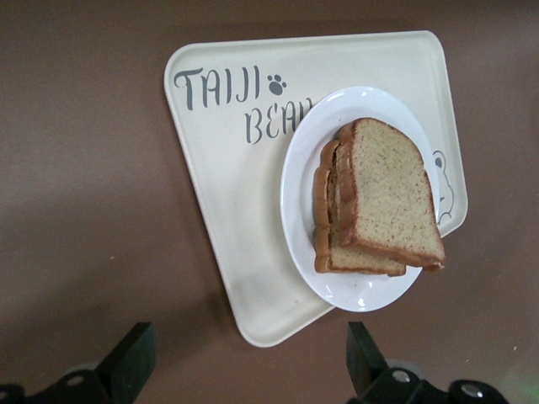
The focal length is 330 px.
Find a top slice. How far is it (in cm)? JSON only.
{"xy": [382, 189], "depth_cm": 28.9}
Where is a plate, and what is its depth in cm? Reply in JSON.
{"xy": [352, 292], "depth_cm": 32.5}
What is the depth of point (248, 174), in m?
0.291
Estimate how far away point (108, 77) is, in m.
0.232
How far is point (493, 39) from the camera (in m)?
0.517
